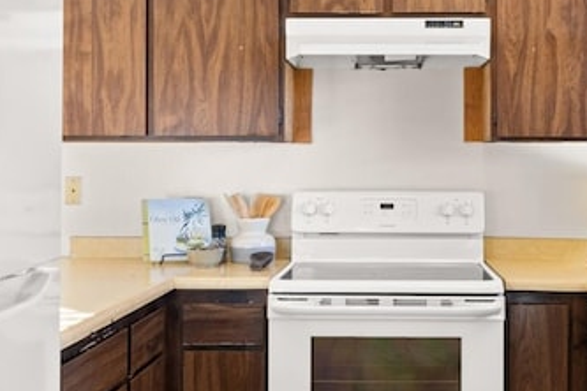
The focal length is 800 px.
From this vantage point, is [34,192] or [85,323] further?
[85,323]

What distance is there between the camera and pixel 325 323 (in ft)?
8.19

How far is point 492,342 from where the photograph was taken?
95.8 inches

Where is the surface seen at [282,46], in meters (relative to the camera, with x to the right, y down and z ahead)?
(-0.03, -0.52, 2.84)

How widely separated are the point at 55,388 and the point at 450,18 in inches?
77.5

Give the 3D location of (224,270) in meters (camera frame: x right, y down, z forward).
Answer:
(-0.24, 0.26, 2.83)

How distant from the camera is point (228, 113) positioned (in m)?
2.86

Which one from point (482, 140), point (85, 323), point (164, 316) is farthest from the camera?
point (482, 140)

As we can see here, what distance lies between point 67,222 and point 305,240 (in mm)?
965

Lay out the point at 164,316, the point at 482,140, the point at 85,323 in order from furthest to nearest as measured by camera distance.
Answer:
the point at 482,140
the point at 164,316
the point at 85,323

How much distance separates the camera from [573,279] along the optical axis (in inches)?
98.7

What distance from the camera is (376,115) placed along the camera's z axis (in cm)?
312

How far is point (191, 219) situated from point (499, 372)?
1.30 m

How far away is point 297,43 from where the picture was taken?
2.75 meters

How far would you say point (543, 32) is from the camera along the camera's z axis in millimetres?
2743

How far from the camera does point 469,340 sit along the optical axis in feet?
8.00

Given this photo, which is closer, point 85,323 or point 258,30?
point 85,323

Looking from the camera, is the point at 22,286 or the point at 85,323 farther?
the point at 85,323

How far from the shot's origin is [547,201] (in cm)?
306

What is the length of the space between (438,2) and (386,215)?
2.61 feet

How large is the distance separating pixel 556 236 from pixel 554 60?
72 cm

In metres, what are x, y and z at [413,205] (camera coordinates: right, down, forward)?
(0.45, 0.04, 2.98)

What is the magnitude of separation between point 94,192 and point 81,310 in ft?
4.51
